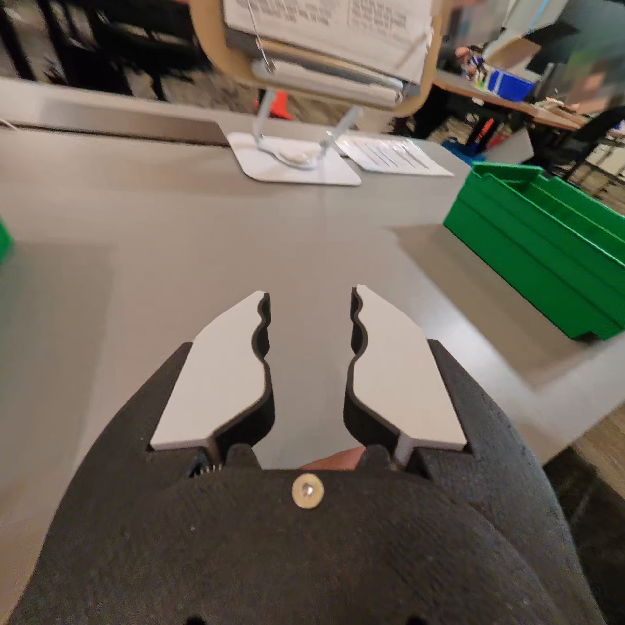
farthest of the point at (x=232, y=156) and the point at (x=11, y=479) = the point at (x=232, y=156)
the point at (x=258, y=436)-the point at (x=96, y=254) closer to camera = the point at (x=258, y=436)
distance from the point at (x=398, y=95) to the point at (x=258, y=436) = 480 millimeters
d(the point at (x=11, y=479), the point at (x=350, y=455)) = 203 millimeters
range the point at (x=96, y=254) to the point at (x=16, y=255) = 58 millimeters
the point at (x=398, y=95) distance from viewpoint = 376 millimeters
depth reading for the point at (x=16, y=255) = 234 millimeters
